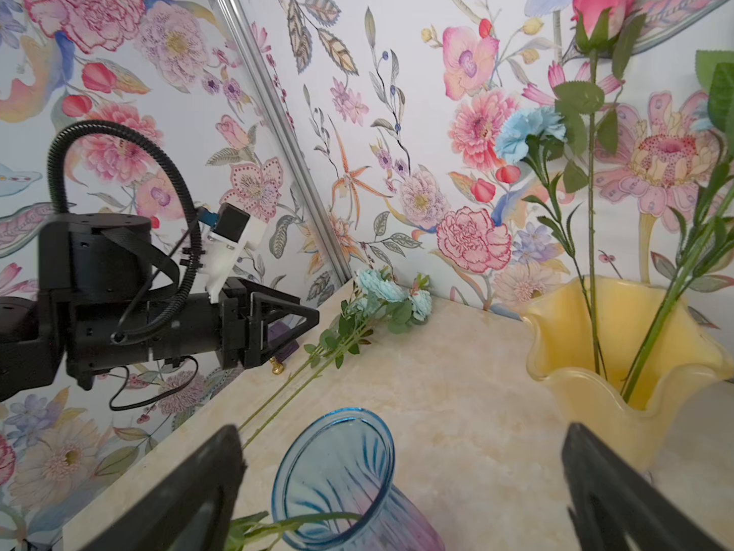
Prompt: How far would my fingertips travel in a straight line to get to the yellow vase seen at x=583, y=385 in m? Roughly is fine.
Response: Something like 0.22 metres.

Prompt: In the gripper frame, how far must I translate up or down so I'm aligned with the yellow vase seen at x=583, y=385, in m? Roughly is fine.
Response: The gripper should go 0.11 metres down.

